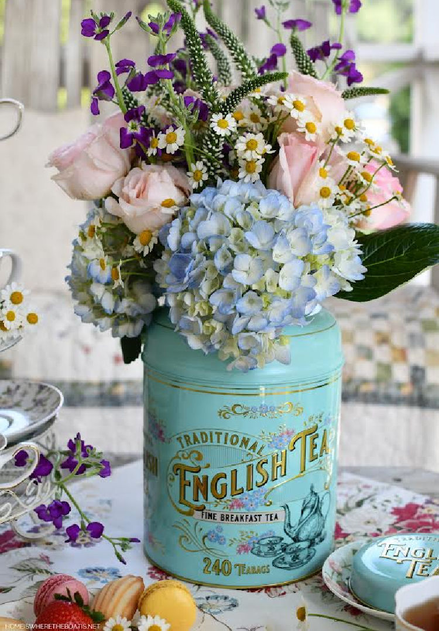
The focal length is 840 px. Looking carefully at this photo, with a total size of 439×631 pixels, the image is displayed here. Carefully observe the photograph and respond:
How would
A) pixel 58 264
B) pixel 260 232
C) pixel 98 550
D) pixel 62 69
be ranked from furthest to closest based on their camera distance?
pixel 62 69 → pixel 58 264 → pixel 98 550 → pixel 260 232

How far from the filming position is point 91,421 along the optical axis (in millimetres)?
1761

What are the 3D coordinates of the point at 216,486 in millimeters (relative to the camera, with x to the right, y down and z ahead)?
(-2, 137, 679)

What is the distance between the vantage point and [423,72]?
3377 millimetres

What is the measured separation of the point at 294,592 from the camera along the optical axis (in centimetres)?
70

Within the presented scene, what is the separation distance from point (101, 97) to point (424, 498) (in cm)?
54

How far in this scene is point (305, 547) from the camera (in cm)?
71

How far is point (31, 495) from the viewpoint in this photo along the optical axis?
0.78m

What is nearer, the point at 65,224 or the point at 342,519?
the point at 342,519

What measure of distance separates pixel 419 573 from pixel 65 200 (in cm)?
185

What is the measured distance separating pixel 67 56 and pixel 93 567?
241cm

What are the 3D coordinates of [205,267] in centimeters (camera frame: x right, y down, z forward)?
(-1, -4, 61)

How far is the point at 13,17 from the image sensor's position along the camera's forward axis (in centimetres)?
278

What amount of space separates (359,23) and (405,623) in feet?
12.6

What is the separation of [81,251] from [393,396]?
3.84 feet

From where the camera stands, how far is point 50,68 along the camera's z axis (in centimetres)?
283

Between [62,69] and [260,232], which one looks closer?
[260,232]

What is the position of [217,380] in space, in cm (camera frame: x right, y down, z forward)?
(0, 5, 66)

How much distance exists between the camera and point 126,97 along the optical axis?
693 millimetres

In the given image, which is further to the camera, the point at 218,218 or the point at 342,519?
the point at 342,519

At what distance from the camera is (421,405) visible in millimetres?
1746

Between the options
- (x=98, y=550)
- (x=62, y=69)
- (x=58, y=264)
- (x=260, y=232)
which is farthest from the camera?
(x=62, y=69)

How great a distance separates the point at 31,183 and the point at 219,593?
5.96 ft
